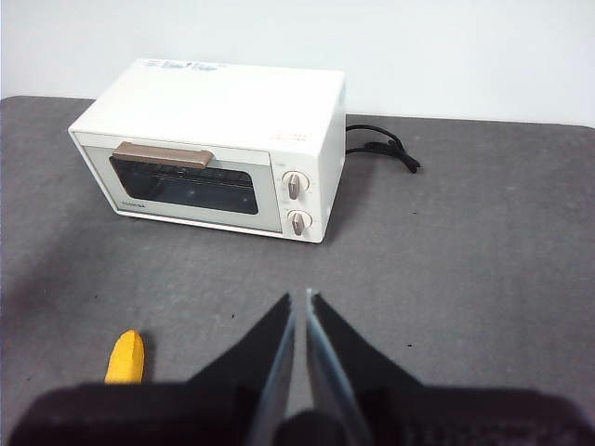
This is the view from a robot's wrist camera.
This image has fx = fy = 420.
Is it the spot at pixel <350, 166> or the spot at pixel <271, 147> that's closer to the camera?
spot at pixel <271, 147>
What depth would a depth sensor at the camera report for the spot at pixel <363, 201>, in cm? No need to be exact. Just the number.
75
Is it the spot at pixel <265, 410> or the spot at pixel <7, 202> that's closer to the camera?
spot at pixel <265, 410>
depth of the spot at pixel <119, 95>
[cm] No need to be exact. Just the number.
64
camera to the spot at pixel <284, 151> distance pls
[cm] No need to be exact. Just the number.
53
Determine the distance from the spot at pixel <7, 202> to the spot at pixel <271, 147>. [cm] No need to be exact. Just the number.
58
